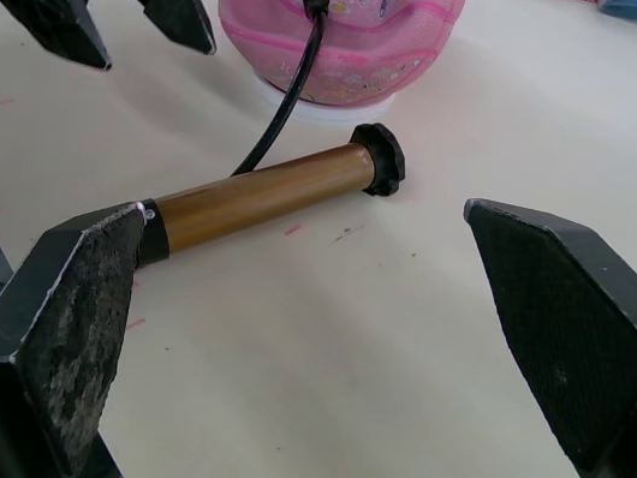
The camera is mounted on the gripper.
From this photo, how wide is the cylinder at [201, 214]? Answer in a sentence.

Measured across, the cylinder at [201, 214] comes to 2.5 centimetres.

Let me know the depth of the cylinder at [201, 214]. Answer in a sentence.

Measured from the camera, the cylinder at [201, 214] is 22.9 centimetres away.

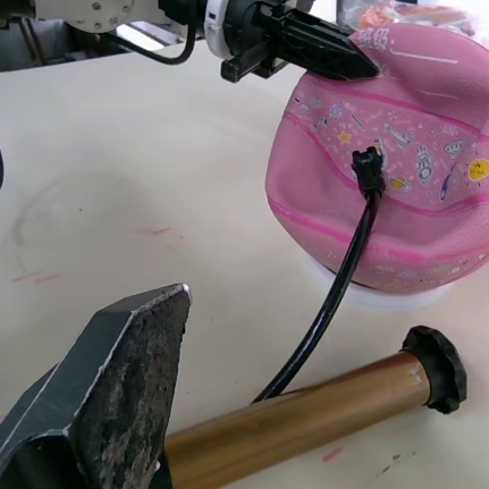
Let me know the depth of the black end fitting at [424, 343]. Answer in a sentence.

Measured from the camera, the black end fitting at [424, 343] is 22.9 centimetres away.

